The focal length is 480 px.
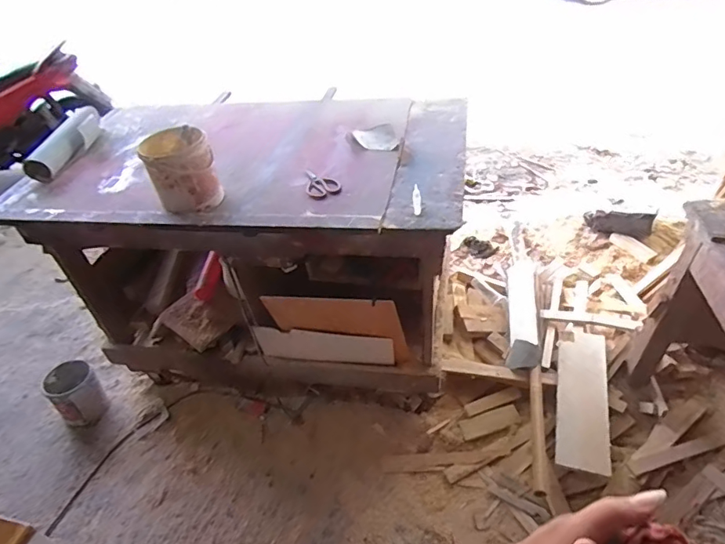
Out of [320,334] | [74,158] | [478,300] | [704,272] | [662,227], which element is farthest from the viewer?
[662,227]

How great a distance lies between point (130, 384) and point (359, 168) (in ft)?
4.86

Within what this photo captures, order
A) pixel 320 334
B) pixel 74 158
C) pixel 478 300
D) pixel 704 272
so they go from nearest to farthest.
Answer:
pixel 704 272, pixel 320 334, pixel 74 158, pixel 478 300

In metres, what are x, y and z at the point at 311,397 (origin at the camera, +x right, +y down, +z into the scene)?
(-0.200, 0.493, 1.899)

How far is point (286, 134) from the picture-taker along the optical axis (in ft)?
5.69

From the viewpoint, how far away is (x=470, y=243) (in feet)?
8.50

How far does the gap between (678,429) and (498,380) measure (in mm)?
612

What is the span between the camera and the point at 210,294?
185.7 centimetres

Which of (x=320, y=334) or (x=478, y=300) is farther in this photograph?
(x=478, y=300)

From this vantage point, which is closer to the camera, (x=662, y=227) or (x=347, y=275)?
(x=347, y=275)

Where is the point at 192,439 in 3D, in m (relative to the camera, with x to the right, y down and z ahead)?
(-0.670, 0.658, 1.911)

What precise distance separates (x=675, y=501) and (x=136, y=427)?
1.97 metres

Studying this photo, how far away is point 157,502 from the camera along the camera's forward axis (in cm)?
174.8

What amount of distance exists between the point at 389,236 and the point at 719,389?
4.839 feet

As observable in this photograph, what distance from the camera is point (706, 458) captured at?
1.60m

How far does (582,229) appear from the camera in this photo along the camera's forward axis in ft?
8.51

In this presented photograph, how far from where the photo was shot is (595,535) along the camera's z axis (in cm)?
31.9

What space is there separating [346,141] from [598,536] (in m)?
1.50

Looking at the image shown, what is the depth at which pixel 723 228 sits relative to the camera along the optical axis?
1287 millimetres

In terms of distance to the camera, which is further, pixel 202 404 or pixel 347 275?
pixel 202 404

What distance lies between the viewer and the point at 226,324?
1.81 meters

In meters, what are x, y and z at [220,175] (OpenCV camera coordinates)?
(-0.459, -0.311, 1.573)

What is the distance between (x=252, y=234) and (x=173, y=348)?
835 mm
